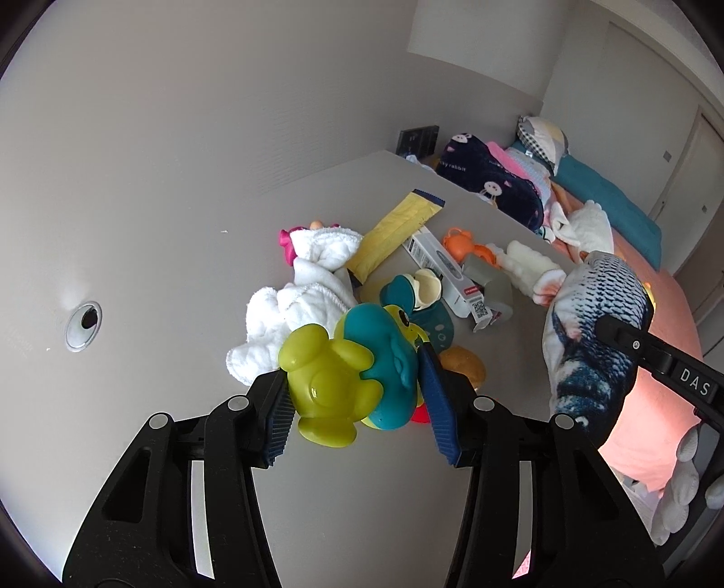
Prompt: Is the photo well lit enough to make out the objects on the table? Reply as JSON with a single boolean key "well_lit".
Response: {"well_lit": true}

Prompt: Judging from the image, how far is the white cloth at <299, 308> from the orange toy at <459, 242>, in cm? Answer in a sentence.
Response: The Euclidean distance from the white cloth at <299, 308> to the orange toy at <459, 242> measures 20.7 cm.

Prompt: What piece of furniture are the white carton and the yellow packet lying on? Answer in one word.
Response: Table

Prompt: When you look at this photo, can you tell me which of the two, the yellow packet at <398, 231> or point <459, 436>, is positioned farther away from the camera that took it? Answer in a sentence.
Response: Of the yellow packet at <398, 231> and point <459, 436>, the one with the larger depth is the yellow packet at <398, 231>.

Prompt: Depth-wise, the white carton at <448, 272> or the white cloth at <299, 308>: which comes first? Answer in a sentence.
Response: Comparing how far the white carton at <448, 272> and the white cloth at <299, 308> are from the camera, the nearer is the white cloth.

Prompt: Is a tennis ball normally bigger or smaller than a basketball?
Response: A tennis ball is normally much smaller than a basketball.

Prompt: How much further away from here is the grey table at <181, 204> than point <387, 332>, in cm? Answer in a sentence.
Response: The difference in camera distance, the grey table at <181, 204> minus point <387, 332>, is 16.5 cm.

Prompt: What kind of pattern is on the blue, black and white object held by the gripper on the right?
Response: It has a fish-scale pattern.

